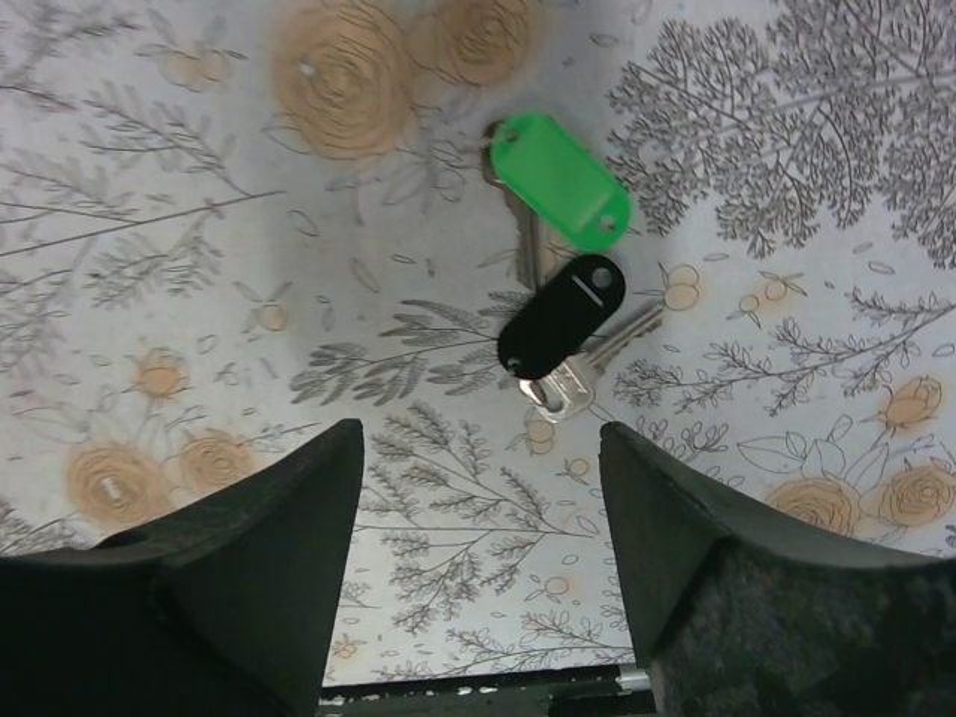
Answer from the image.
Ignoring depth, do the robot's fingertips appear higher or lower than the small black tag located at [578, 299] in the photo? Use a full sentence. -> In the photo, the robot's fingertips appear lower than the small black tag located at [578, 299].
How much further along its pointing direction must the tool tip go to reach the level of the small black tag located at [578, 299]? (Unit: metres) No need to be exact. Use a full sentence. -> Only counting the approach direction, the small black tag located at [578, 299] is forward of the fingertip plane by 0.05 m.
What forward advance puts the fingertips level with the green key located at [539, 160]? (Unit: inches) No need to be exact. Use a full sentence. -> The along-axis distance from the fingertips to the green key located at [539, 160] works out to 3 in.
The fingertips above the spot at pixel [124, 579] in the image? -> Yes.
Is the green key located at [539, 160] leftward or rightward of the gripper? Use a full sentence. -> To reach the green key located at [539, 160], the hand has to go right.
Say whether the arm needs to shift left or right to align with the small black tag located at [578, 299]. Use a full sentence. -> With respect to the fingers, the small black tag located at [578, 299] is located on the right.
